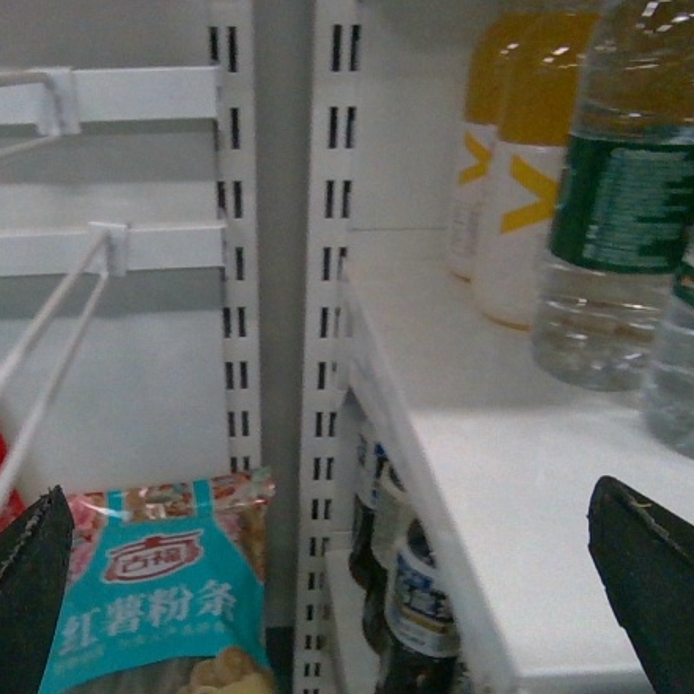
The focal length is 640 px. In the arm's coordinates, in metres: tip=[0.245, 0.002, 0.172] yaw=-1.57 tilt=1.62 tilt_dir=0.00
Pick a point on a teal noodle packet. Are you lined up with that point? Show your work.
Teal noodle packet: at (169, 616)
Spot straight below the gripper: below the picture
Gap right in the picture ≈ -0.075 m
Gap up in the picture ≈ 0.228 m
Picture right, in the arm's axes = (cos(yaw), sin(yaw)) = (cos(-1.57), sin(-1.57)) = (0.001, -1.000)
Picture up, in the arm's axes = (-sin(yaw), cos(yaw)) = (1.000, 0.001)
Move = gap right × picture right + gap up × picture up = -0.075 × (0.001, -1.000) + 0.228 × (1.000, 0.001) = (0.228, 0.075) m
Target = tip + move = (0.245, 0.002) + (0.228, 0.075) = (0.473, 0.077) m
Length of the move = √(0.228² + 0.075²) = 0.240 m
Lined up (within 0.02 m)? 0.240 ≥ 0.02, so no
